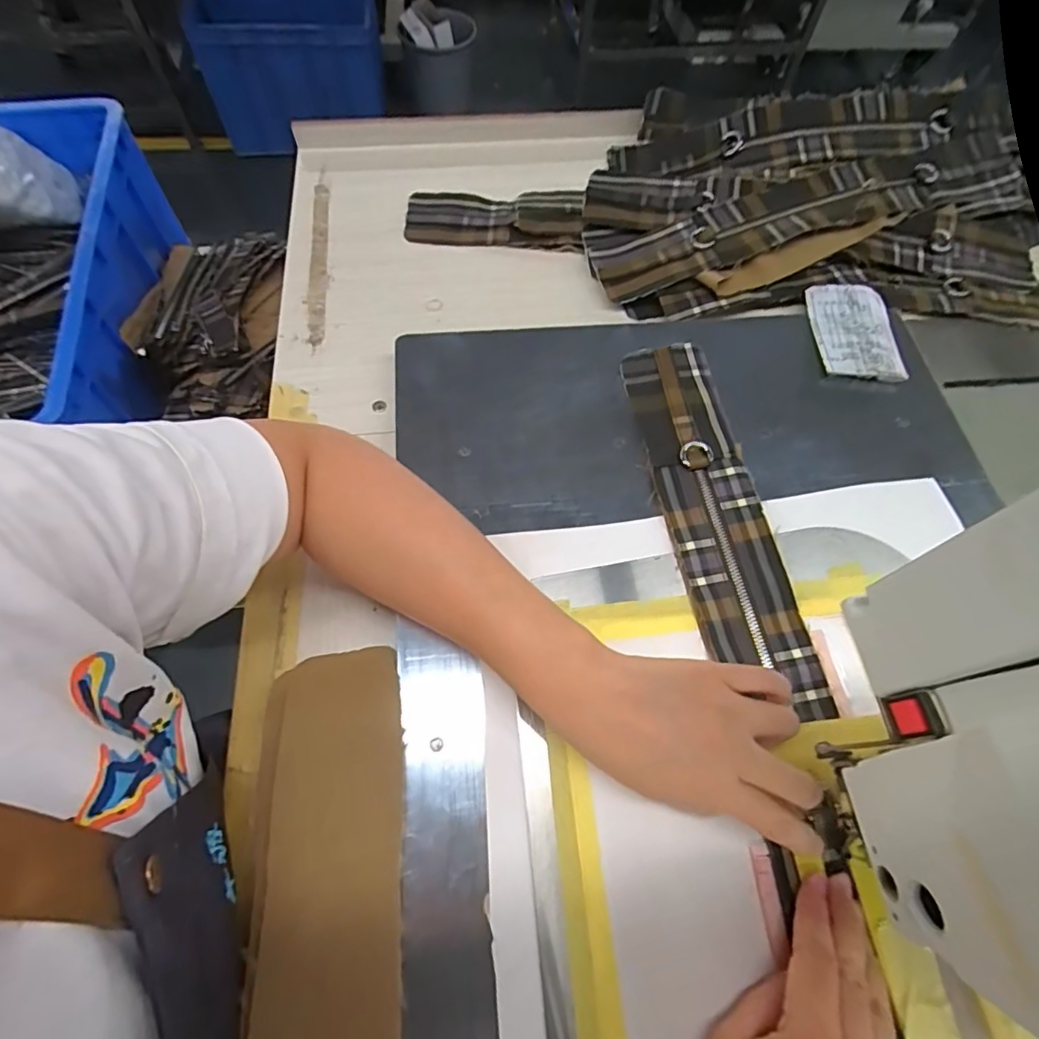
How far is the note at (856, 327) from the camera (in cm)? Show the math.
Endpoints: (806, 290), (907, 378)
Real size ≈ 12.0 cm
Apparent size = √((907 − 806)² + (378 − 290)²) = 134 px
Focal length ≈ 550 px
Distance from the camera = focal length × real size / apparent size = 550 × 12.0 / 134 = 49.3 cm
